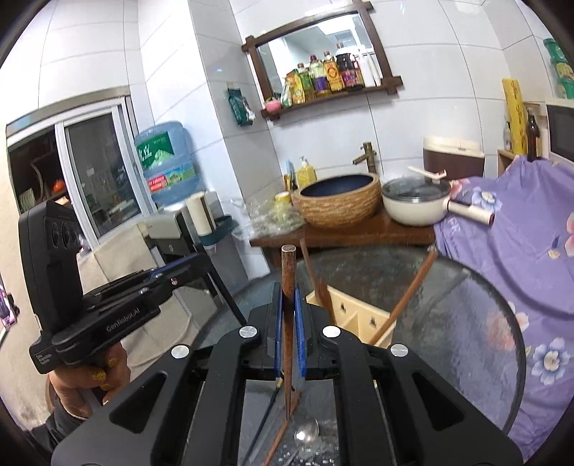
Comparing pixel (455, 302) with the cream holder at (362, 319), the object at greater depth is pixel (455, 302).
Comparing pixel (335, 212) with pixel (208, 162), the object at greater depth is pixel (208, 162).
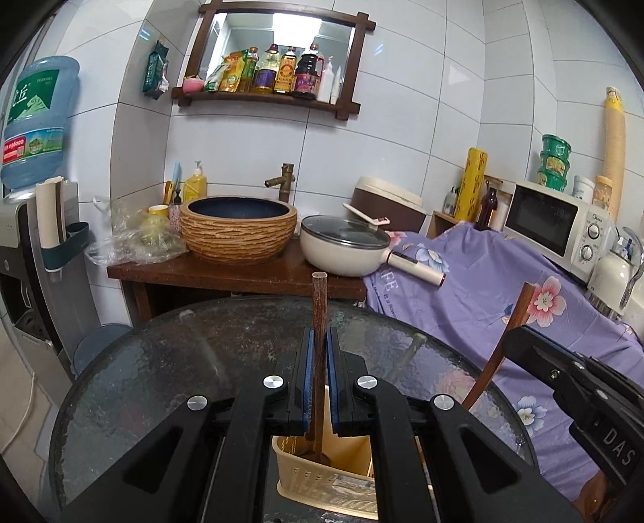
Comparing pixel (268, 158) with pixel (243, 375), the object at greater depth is pixel (268, 158).
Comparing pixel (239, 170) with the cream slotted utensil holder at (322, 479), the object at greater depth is pixel (239, 170).
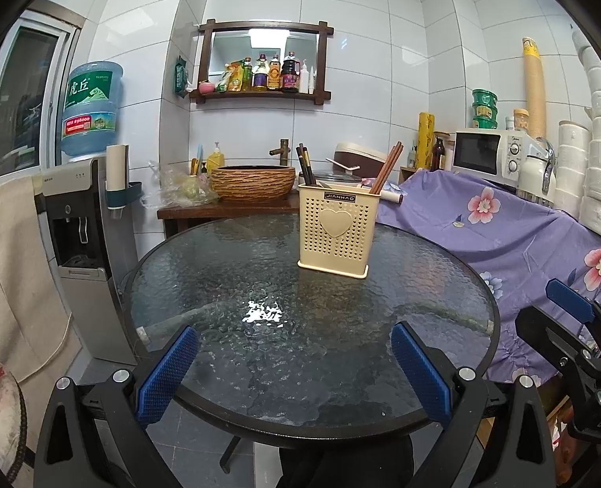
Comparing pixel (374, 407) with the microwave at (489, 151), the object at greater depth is the microwave at (489, 151).
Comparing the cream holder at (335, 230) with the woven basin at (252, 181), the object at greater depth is the woven basin.
